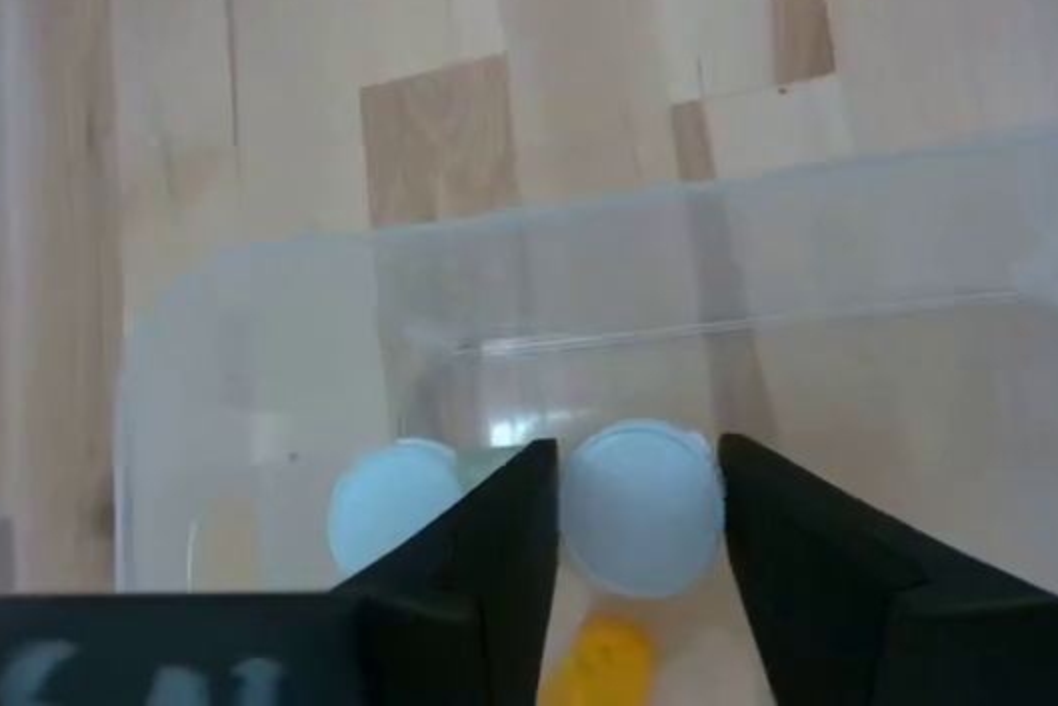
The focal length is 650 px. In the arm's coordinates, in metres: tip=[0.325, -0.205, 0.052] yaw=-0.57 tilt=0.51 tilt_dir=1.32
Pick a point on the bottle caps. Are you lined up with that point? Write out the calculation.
Bottle caps: pixel (643, 509)
Going straight down, the gripper lands at: (635, 465)
Offset right in the picture ~ 0.003 m
Offset up in the picture ~ -0.006 m
Picture right, in the arm's axes = (cos(yaw), sin(yaw)) = (cos(-0.57), sin(-0.57)) = (0.842, -0.540)
Picture up, in the arm's axes = (-sin(yaw), cos(yaw)) = (0.540, 0.842)
Move = offset right * picture right + offset up * picture up = 0.003 * (0.842, -0.540) + (-0.006) * (0.540, 0.842) = (-0.001, -0.007) m
New position = tip + move = (0.325, -0.205) + (-0.001, -0.007) = (0.324, -0.212) m
Distance to move = sqrt((-0.001)**2 + (-0.007)**2) = 0.007 m
Lined up (within 0.02 m)? 0.007 < 0.02, so yes
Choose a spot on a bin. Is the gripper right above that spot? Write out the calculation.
Bin: pixel (891, 247)
Going straight down, the gripper lands at: (635, 465)
Offset right in the picture ~ 0.061 m
Offset up in the picture ~ 0.052 m
Picture right, in the arm's axes = (cos(yaw), sin(yaw)) = (cos(-0.57), sin(-0.57)) = (0.842, -0.540)
Picture up, in the arm's axes = (-sin(yaw), cos(yaw)) = (0.540, 0.842)
Move = offset right * picture right + offset up * picture up = 0.061 * (0.842, -0.540) + 0.052 * (0.540, 0.842) = (0.079, 0.011) m
New position = tip + move = (0.325, -0.205) + (0.079, 0.011) = (0.404, -0.194) m
Distance to move = sqrt(0.079**2 + 0.011**2) = 0.080 m
Lined up (within 0.02 m)? 0.080 >= 0.02, so no
